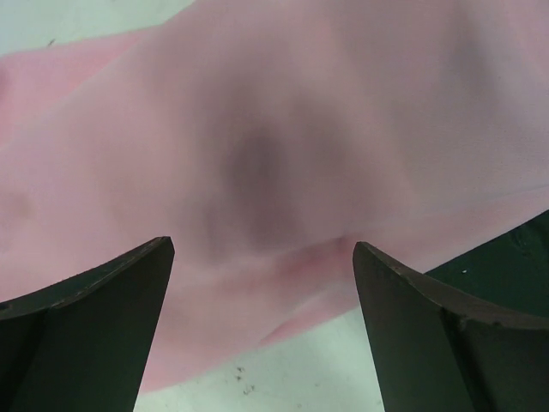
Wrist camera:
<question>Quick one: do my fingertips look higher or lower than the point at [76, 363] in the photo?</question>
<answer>Higher.</answer>
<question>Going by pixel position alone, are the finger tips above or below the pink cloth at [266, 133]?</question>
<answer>Below.</answer>
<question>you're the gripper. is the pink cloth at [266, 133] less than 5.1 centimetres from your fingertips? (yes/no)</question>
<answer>No.</answer>
